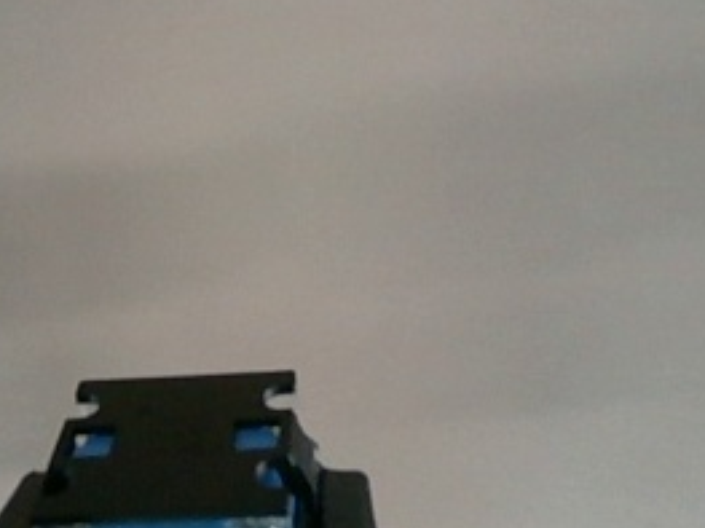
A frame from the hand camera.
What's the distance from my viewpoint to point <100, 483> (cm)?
13.7 cm
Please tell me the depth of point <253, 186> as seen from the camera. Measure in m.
0.250 m
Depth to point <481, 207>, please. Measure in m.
0.264 m
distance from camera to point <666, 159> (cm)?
26.5 cm
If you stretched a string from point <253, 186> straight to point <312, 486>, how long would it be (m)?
0.113 m
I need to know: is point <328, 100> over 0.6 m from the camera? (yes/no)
no
